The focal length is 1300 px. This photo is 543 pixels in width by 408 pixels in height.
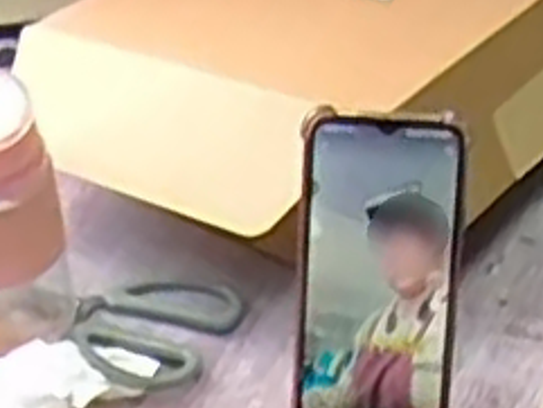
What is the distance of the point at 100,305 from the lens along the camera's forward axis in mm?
737

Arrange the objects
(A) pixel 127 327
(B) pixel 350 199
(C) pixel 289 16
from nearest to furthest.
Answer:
(B) pixel 350 199
(A) pixel 127 327
(C) pixel 289 16

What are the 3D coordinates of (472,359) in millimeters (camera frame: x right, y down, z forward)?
(111, 86, 707)

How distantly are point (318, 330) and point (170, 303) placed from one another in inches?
5.28

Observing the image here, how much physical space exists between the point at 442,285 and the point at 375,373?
5.7 cm

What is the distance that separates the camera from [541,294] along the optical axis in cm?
76.7

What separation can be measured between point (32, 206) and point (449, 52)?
21.37 inches

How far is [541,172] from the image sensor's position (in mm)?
855

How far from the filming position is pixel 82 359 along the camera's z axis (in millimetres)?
684

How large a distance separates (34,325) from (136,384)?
0.077 metres

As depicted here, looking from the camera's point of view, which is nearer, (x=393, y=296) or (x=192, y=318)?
(x=393, y=296)

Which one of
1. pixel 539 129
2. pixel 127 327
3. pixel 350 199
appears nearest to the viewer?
pixel 350 199

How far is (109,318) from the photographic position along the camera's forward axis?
0.730 meters

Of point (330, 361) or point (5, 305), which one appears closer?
point (330, 361)

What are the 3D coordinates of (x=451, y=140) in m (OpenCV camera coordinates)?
(0.087, -0.030, 0.622)

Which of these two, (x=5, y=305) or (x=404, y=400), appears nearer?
(x=404, y=400)

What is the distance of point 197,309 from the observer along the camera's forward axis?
2.429 feet

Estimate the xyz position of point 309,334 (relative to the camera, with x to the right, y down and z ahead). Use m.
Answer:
(0.019, 0.065, 0.642)

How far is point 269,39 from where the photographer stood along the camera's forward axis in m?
1.143

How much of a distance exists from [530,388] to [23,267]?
0.275m

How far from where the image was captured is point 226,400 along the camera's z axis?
26.97 inches

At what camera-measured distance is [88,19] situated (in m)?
1.158

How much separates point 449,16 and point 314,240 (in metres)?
0.488
